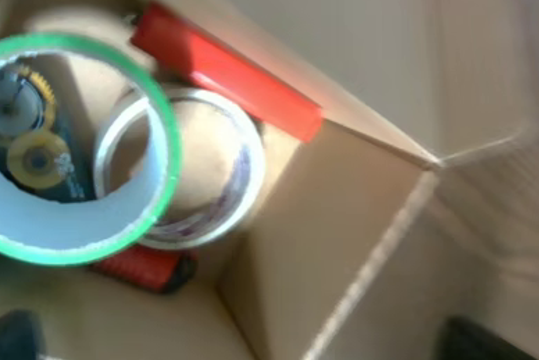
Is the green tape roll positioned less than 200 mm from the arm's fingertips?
Yes.
